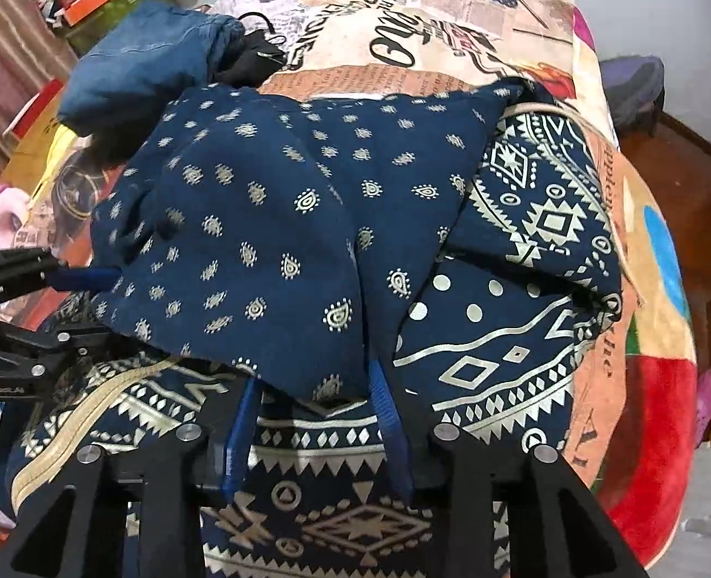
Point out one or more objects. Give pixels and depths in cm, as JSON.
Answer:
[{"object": "bed", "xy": [433, 42], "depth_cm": 29.3}]

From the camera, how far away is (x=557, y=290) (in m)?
0.145

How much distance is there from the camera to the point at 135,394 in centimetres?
12.8

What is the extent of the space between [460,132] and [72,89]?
469 mm

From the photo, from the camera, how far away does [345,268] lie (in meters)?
0.123

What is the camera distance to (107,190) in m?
0.377

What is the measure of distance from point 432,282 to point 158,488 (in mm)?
127

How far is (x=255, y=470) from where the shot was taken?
114mm

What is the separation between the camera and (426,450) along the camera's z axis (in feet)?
0.248

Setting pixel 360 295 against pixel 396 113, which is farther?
pixel 396 113

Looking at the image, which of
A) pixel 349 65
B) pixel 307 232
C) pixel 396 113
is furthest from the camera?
pixel 349 65

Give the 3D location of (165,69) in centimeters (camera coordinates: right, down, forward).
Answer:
(-19.9, -24.2, 26.9)

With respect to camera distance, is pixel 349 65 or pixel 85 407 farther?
pixel 349 65

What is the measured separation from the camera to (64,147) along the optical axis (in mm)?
360

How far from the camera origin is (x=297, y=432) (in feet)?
0.398

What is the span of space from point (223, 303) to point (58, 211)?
0.452 meters

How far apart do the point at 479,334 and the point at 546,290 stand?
0.046m

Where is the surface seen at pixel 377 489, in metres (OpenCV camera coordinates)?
(0.010, 0.071, 0.106)
